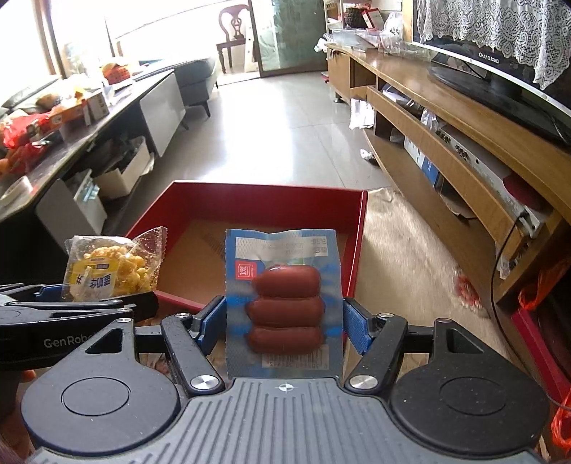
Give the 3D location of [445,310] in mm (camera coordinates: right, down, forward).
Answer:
(177, 85, 251)

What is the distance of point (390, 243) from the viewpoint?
326 millimetres

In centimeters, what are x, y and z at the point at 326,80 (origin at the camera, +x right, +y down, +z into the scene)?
(31.9, -119.1, 186.4)

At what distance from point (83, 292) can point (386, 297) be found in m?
0.29

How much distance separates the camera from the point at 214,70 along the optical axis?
1.55 metres

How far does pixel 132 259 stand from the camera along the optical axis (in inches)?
6.55

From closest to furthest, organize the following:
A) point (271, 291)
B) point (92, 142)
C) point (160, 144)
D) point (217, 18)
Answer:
1. point (271, 291)
2. point (92, 142)
3. point (160, 144)
4. point (217, 18)

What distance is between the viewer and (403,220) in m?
0.35

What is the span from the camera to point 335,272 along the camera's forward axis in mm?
138

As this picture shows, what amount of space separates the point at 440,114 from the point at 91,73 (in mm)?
1892

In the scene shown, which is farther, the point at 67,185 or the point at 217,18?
the point at 217,18

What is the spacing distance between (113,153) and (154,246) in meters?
0.87

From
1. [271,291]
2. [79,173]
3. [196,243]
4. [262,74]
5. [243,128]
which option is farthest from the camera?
[262,74]

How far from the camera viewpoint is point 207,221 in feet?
1.31

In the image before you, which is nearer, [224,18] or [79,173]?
[79,173]

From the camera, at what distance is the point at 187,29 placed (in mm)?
2489

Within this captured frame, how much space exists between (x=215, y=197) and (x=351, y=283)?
23.3 centimetres

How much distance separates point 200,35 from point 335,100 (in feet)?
7.87

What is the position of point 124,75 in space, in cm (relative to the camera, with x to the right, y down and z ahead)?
(-105.4, -104.4, 131.6)

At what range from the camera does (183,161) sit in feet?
3.76

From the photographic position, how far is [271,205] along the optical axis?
35.0 cm

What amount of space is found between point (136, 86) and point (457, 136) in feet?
4.43

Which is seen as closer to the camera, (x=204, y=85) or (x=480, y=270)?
(x=480, y=270)
